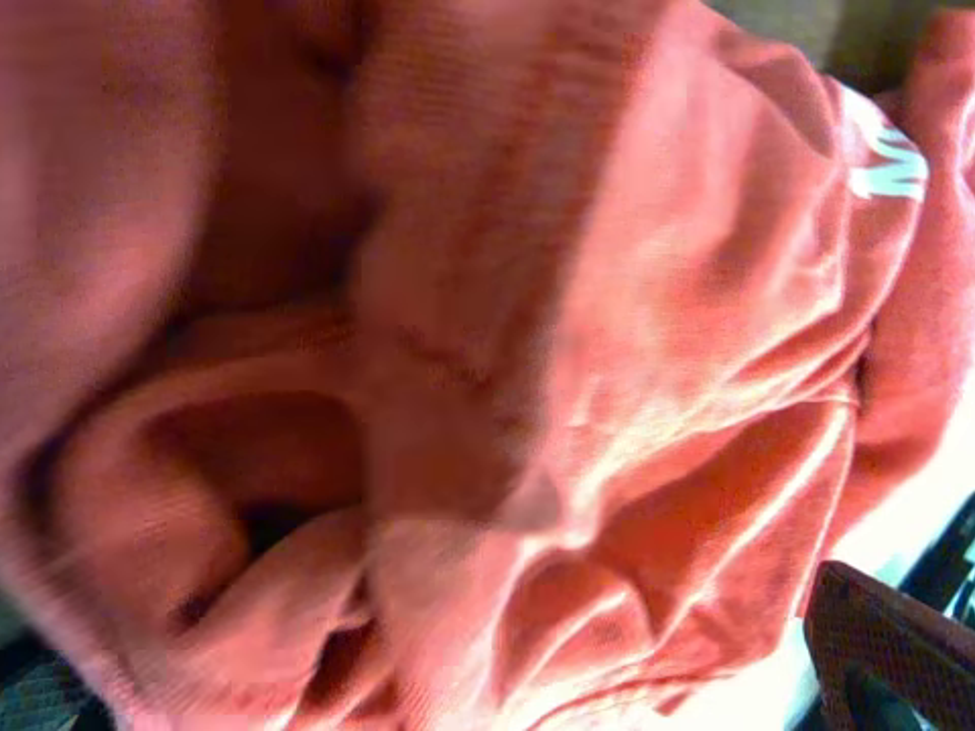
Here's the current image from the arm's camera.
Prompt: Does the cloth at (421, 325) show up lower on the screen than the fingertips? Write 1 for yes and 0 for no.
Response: 0

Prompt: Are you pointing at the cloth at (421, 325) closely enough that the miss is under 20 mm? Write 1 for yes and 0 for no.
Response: 0

